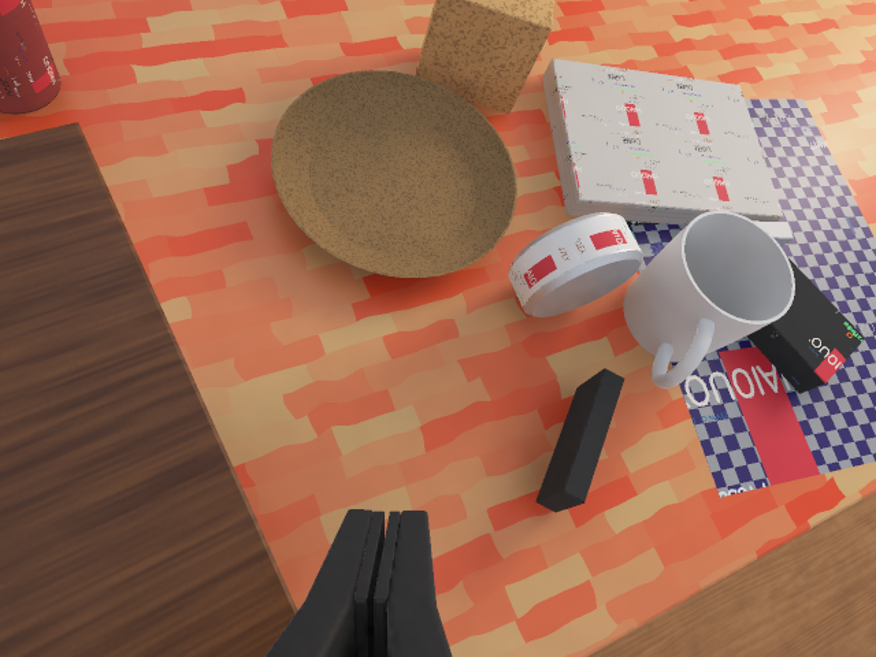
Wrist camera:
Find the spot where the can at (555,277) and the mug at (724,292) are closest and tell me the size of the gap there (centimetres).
Approx. 1.2 centimetres.

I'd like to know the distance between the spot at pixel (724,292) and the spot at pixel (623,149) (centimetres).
Approx. 13.7 centimetres.

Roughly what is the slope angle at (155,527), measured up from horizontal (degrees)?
Approx. 0 deg.

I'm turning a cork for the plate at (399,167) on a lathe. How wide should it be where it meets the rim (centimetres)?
Approx. 17.3 centimetres.

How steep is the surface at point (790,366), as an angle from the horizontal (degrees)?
Approx. 90 deg.

